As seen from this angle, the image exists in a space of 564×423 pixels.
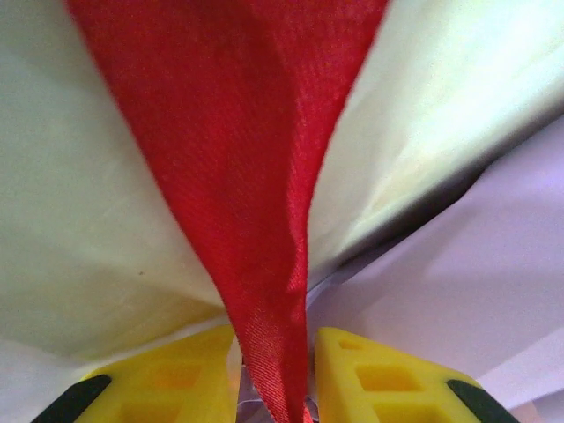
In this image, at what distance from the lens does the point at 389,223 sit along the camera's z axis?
0.332 ft

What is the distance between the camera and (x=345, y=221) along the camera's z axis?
78 mm

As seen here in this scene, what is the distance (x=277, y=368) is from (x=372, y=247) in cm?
5.6

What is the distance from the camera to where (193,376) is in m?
0.070

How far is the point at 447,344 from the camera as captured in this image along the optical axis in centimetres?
7.2

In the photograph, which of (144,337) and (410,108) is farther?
(144,337)

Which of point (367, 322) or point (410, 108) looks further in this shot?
point (367, 322)

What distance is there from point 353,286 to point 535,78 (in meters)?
0.061

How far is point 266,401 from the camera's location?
77 mm

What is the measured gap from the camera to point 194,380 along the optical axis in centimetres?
7.0

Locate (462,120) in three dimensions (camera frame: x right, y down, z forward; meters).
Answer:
(0.035, -0.018, 0.065)

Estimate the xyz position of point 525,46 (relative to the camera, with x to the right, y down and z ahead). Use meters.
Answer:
(0.039, -0.027, 0.054)

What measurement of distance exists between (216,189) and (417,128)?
3.5 cm

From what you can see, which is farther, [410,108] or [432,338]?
[432,338]

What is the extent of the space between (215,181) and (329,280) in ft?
0.242

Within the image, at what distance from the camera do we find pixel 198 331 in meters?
0.089

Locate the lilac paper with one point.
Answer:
[459, 283]

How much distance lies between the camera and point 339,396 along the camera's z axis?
6.2cm
